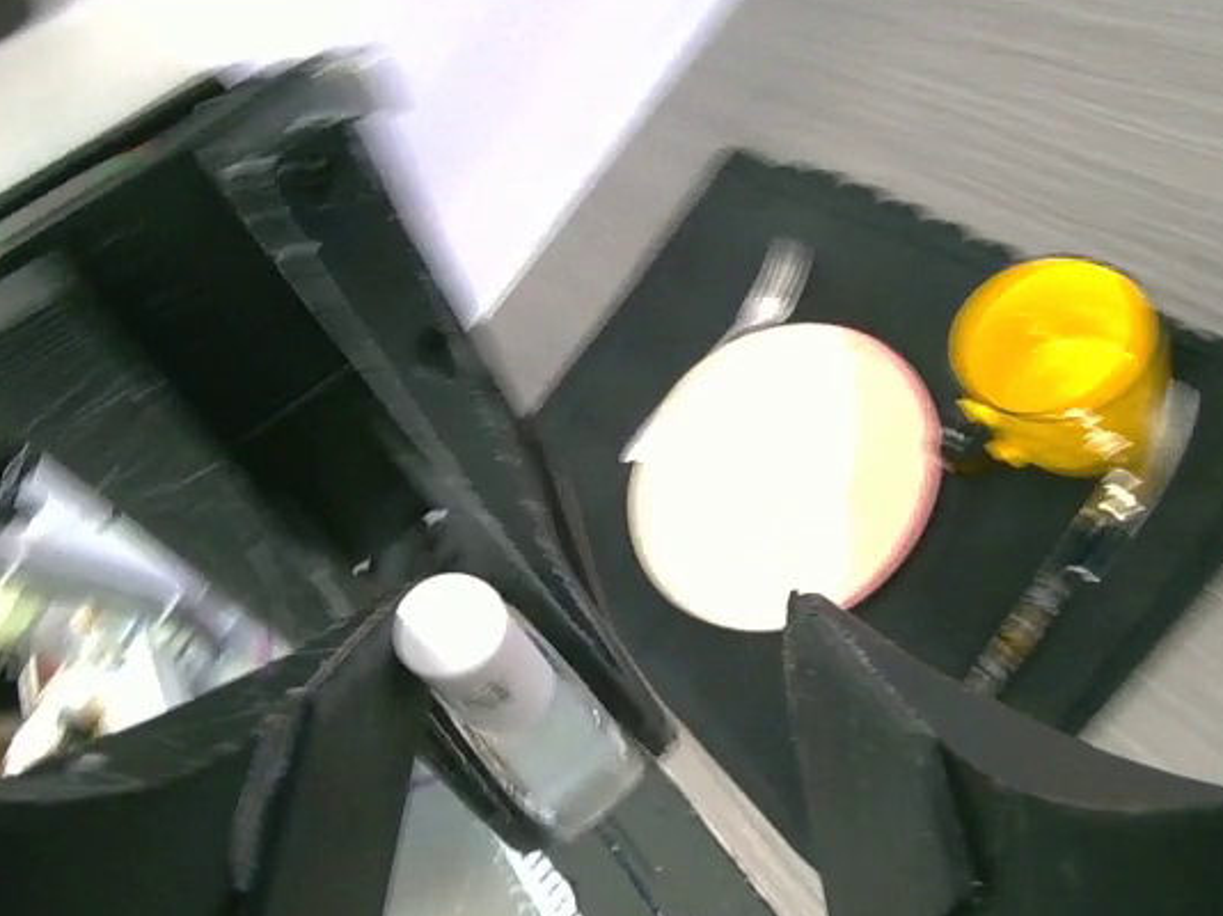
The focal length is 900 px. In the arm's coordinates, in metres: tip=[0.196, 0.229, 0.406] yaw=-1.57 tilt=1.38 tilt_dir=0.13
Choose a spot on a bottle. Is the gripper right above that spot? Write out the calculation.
Bottle: pixel (562, 756)
Going straight down, the gripper lands at: (1048, 829)
Error right in the picture ≈ -0.011 m
Error up in the picture ≈ -0.023 m (measured in the arm's xy plane; from this camera angle, the point appears above the landing spot)
Picture right, in the arm's axes = (cos(yaw), sin(yaw)) = (cos(-1.57), sin(-1.57)) = (0.001, -1.000)
Picture up, in the arm's axes = (-sin(yaw), cos(yaw)) = (1.000, 0.001)
Move = error right × picture right + error up × picture up = -0.011 × (0.001, -1.000) + (-0.023) × (1.000, 0.001) = (-0.023, 0.011) m
New position = tip + move = (0.196, 0.229) + (-0.023, 0.011) = (0.173, 0.240) m
Distance to move = √((-0.023)² + 0.011²) = 0.025 m
Lined up (within 0.02 m)? 0.025 ≥ 0.02, so no
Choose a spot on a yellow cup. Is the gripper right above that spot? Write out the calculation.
Yellow cup: pixel (1061, 344)
Going straight down, the gripper lands at: (1048, 829)
Error right in the picture ≈ 0.060 m
Error up in the picture ≈ 0.249 m
Picture right, in the arm's axes = (cos(yaw), sin(yaw)) = (cos(-1.57), sin(-1.57)) = (0.001, -1.000)
Picture up, in the arm's axes = (-sin(yaw), cos(yaw)) = (1.000, 0.001)
Move = error right × picture right + error up × picture up = 0.060 × (0.001, -1.000) + 0.249 × (1.000, 0.001) = (0.249, -0.060) m
New position = tip + move = (0.196, 0.229) + (0.249, -0.060) = (0.445, 0.169) m
Distance to move = √(0.249² + (-0.060)²) = 0.256 m
Lined up (within 0.02 m)? 0.256 ≥ 0.02, so no
